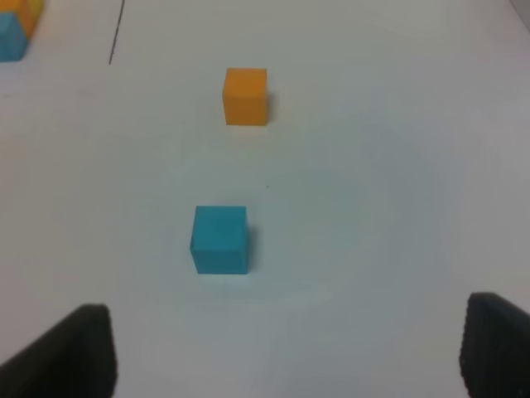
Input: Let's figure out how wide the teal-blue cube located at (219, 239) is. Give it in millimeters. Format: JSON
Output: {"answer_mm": 42}
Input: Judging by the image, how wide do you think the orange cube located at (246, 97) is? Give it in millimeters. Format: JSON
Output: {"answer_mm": 42}
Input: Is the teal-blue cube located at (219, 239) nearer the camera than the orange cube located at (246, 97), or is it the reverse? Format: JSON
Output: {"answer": "teal-blue cube"}
